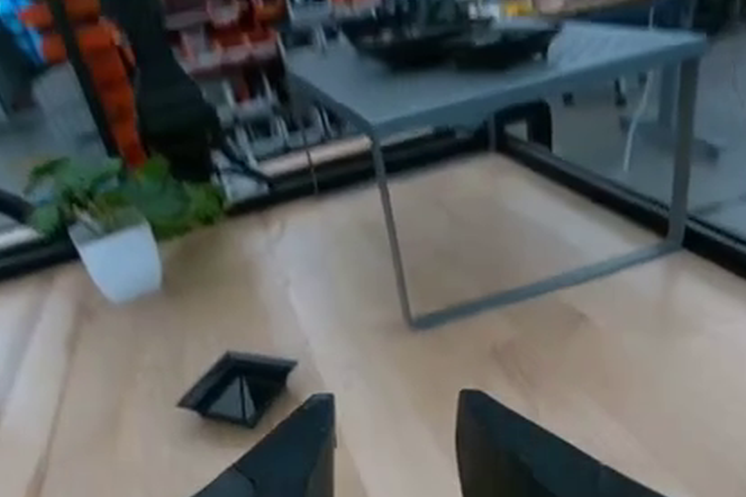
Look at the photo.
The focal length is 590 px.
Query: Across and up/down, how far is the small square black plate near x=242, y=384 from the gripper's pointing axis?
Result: left 7.2 cm, down 12.6 cm
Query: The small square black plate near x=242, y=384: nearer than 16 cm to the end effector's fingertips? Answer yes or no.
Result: no
